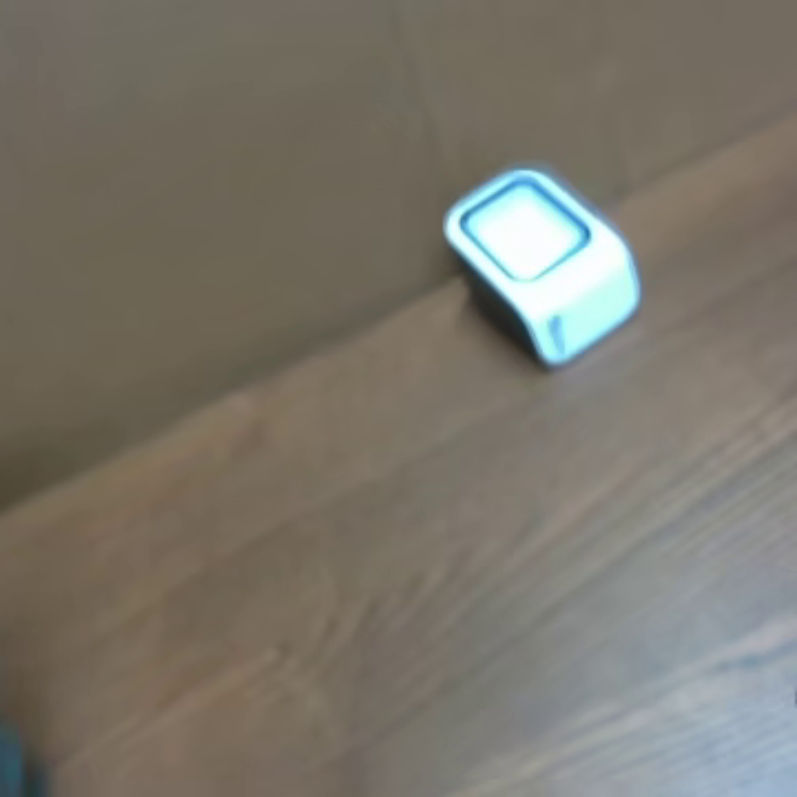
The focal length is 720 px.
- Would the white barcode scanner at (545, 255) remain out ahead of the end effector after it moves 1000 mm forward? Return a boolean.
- False
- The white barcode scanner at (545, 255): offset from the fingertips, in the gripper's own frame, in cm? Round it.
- 12 cm to the right, 6 cm down, 43 cm forward
